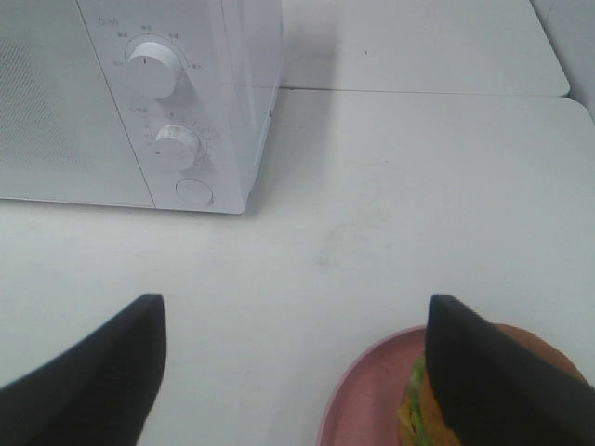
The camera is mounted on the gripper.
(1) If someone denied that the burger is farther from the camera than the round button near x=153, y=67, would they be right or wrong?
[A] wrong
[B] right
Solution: B
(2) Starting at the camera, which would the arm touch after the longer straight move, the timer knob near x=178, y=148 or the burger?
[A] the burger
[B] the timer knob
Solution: B
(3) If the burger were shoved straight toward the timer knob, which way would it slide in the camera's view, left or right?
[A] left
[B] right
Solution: A
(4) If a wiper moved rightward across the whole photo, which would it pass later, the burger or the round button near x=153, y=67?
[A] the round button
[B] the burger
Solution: B
